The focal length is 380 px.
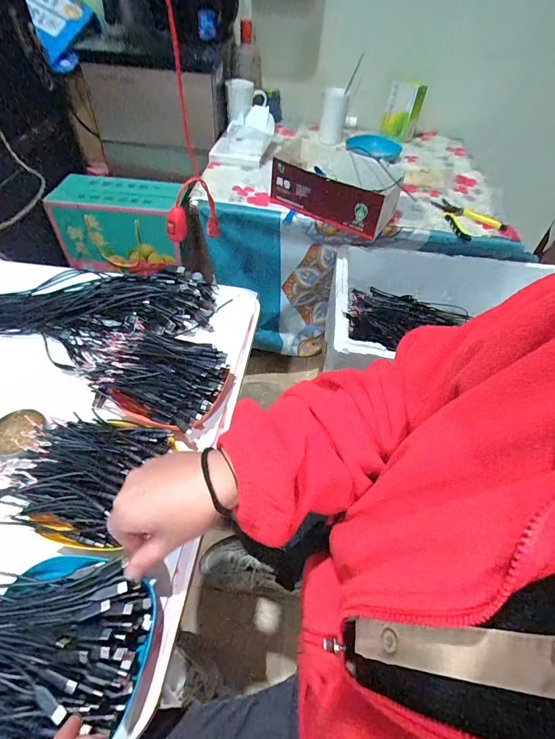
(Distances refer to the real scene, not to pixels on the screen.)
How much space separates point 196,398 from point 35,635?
25.0cm

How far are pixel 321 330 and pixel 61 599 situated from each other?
89.2 centimetres

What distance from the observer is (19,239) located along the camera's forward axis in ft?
3.146

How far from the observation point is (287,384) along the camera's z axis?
1.181 metres

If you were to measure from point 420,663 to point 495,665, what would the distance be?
4.0 cm

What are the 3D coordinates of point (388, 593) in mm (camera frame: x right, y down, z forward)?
(65, 130, 217)

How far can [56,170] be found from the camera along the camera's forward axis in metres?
1.045

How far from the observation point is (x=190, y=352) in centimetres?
49.5

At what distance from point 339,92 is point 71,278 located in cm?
77.6

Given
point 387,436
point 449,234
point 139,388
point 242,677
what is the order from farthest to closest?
point 449,234, point 242,677, point 139,388, point 387,436

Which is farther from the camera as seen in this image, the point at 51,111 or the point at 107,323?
the point at 51,111

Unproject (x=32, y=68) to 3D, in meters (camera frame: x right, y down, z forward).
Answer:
(-0.571, -0.702, 0.876)

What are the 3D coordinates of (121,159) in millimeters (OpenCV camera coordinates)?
(-443, -599, 1067)

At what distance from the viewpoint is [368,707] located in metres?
0.227

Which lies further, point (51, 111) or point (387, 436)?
point (51, 111)

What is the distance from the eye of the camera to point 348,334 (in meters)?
0.697

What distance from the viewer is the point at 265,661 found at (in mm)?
734

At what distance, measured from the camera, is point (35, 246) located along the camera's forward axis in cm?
97.4

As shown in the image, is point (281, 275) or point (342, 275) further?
point (281, 275)

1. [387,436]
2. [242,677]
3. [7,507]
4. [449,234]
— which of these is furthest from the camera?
[449,234]

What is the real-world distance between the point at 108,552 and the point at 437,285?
88.1 centimetres

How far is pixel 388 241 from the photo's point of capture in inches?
32.53

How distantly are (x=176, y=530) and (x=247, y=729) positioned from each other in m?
0.250
